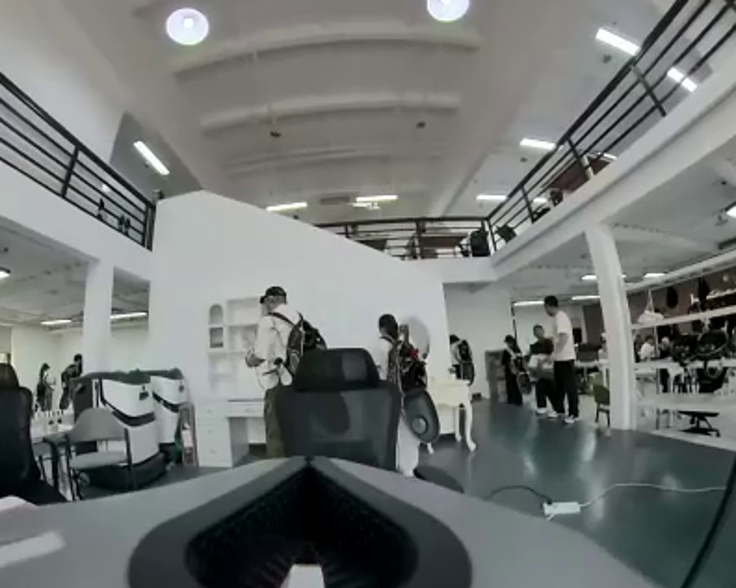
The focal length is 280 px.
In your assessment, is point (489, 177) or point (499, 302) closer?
point (499, 302)

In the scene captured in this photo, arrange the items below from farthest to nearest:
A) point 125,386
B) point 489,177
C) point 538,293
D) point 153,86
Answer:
1. point 489,177
2. point 538,293
3. point 153,86
4. point 125,386

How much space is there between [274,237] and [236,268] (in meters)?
0.639

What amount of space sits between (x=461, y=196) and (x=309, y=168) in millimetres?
4146

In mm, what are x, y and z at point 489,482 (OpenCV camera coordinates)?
(1049, 1479, 1961)

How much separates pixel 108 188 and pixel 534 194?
6488mm

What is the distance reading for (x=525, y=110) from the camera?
4700 millimetres

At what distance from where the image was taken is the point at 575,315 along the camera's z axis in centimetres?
628.3

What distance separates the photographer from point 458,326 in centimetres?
575.5

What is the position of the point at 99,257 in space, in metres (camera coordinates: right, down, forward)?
(-3.018, -0.520, 2.357)

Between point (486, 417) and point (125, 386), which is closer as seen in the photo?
point (125, 386)

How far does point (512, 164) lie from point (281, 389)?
24.782ft

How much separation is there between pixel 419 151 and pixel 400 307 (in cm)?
527.3

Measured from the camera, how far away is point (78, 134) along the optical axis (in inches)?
84.85

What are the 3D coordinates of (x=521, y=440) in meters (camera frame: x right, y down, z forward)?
(1.857, 1.633, 2.934)

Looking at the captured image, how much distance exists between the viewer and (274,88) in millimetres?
4789

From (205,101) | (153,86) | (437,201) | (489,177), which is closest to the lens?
(153,86)

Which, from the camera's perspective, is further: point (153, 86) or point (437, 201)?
point (437, 201)

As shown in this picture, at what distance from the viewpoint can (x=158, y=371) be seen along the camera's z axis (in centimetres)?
257.4

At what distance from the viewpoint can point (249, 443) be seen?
307.5 cm

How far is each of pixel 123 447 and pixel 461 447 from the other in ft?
11.304

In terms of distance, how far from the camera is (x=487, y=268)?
5.276 metres

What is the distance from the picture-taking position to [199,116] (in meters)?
4.895
